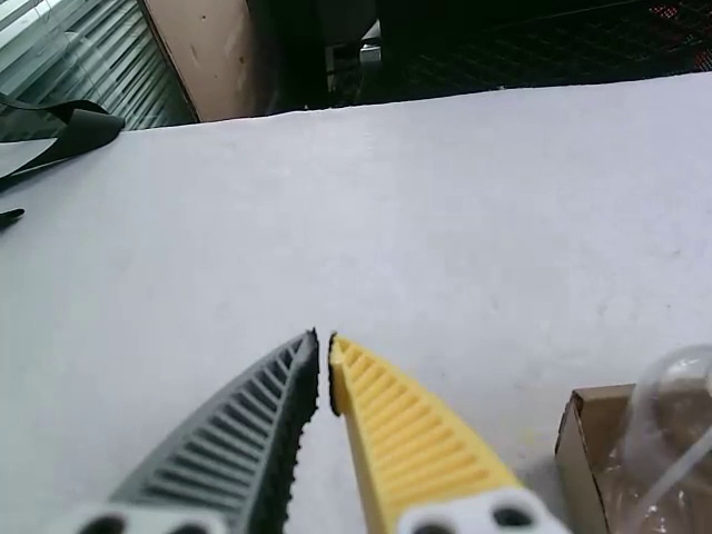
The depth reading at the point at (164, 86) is 1035 mm.
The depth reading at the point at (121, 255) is 362 mm.
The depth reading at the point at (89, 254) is 371 mm.
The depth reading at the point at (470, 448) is 91 mm.
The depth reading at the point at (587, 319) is 248 mm.
